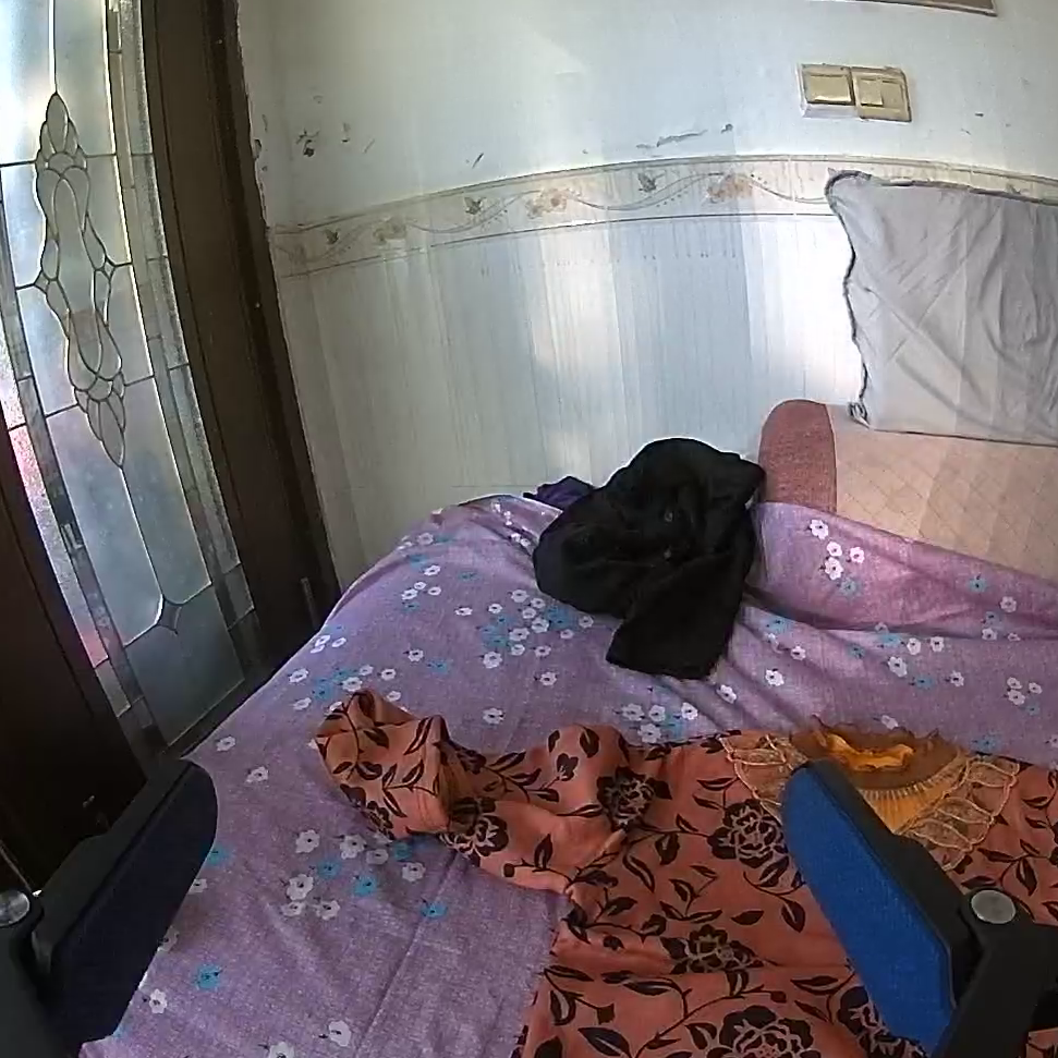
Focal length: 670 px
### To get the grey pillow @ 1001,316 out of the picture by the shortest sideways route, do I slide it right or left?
right

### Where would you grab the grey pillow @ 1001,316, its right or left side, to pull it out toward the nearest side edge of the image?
right

